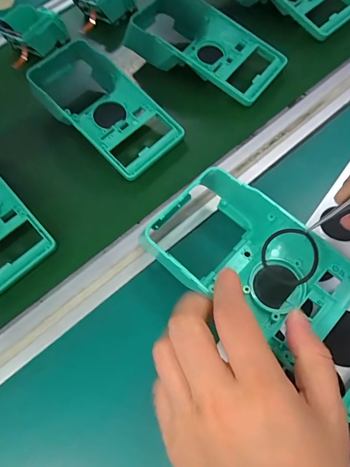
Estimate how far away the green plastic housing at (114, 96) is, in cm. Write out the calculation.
Edges: (47, 57), (158, 160)
Physical span: about 16.5 cm
Apparent span = sqrt((158 - 47)^2 + (160 - 57)^2) = 151 px
Focal length: about 320 px
Distance = focal length * physical span / apparent span = 320 * 16.5 / 151 = 35.0 cm
